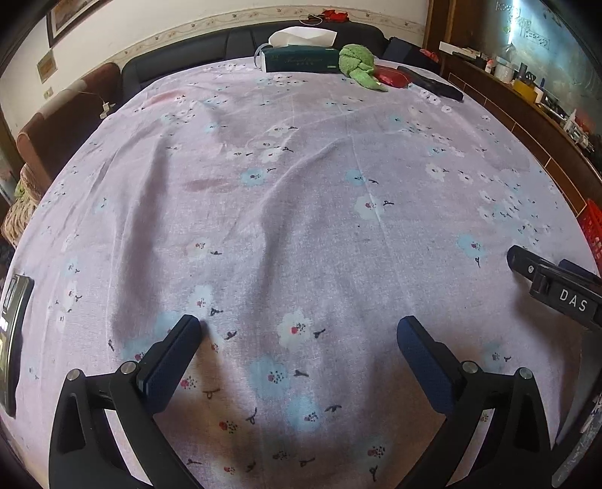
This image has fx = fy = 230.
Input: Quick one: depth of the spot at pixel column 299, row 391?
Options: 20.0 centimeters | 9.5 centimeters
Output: 9.5 centimeters
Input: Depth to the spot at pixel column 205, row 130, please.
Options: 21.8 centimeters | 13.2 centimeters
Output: 21.8 centimeters
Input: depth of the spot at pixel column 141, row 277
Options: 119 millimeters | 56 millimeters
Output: 119 millimeters
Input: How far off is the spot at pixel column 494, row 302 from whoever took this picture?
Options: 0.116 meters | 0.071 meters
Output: 0.116 meters
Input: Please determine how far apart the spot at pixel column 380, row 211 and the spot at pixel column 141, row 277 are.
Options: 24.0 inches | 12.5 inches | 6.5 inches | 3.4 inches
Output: 6.5 inches
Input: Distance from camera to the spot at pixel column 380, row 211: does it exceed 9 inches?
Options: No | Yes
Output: No
